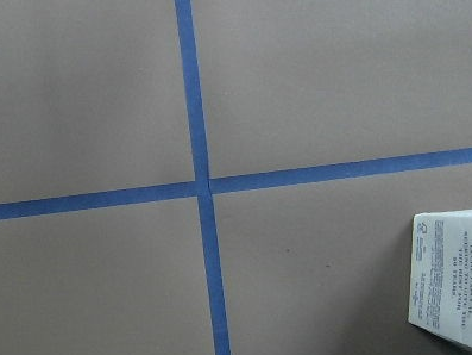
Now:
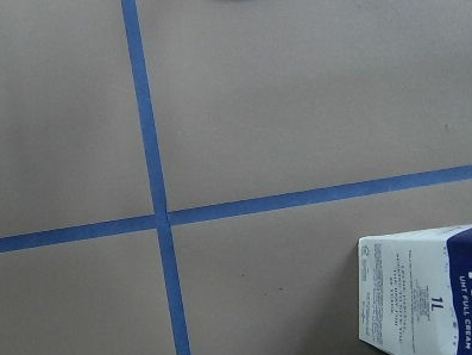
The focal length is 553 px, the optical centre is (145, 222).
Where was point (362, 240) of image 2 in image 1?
[418, 216]
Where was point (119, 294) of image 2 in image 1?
[154, 266]
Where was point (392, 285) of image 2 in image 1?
[456, 266]
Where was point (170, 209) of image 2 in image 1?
[212, 175]
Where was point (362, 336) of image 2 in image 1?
[412, 319]
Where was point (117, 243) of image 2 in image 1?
[153, 211]
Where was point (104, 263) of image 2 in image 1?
[138, 232]
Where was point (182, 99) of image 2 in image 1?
[230, 56]
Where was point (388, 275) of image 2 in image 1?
[451, 255]
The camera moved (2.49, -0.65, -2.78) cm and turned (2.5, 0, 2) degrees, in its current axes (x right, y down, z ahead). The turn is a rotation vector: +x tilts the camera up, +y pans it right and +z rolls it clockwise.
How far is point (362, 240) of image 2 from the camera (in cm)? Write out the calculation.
In image 1: (418, 216)
Lens distortion: small
Corrected for the turn = (418, 216) rotated by (-2.5, 0, -2) degrees = (418, 231)
Parallax in x = 418 - 362 = 56 px
Pixels from centre = 418 - 145 = 273 px
Depth = (focal length * move right - pixels from centre * move ahead) / parallax = (553 * 2.49 - 273 * (-2.78)) / 56 = (1376.97 - (-758.94)) / 56 = 2135.91 / 56 = 38.1 cm
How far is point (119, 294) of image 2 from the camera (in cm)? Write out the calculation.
In image 1: (154, 266)
Lens distortion: small
Corrected for the turn = (154, 266) rotated by (-2.5, 0, -2) degrees = (156, 290)
Parallax in x = 156 - 119 = 37 px
Pixels from centre = 156 - 145 = 11 px
Depth = (focal length * move right - pixels from centre * move ahead) / parallax = (553 * 2.49 - 11 * (-2.78)) / 37 = (1376.97 - (-30.58)) / 37 = 1407.55 / 37 = 38.0 cm
